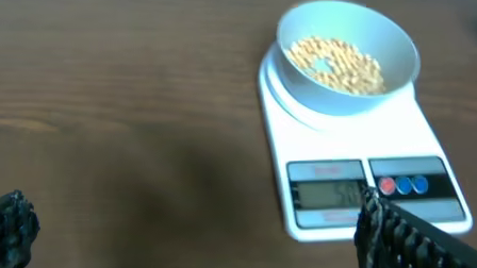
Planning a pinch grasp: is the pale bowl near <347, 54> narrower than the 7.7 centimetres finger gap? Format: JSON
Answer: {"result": false}
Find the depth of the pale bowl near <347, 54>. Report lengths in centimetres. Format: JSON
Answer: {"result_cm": 33.9}
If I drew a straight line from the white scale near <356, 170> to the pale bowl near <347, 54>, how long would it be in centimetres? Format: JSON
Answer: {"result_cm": 11.5}
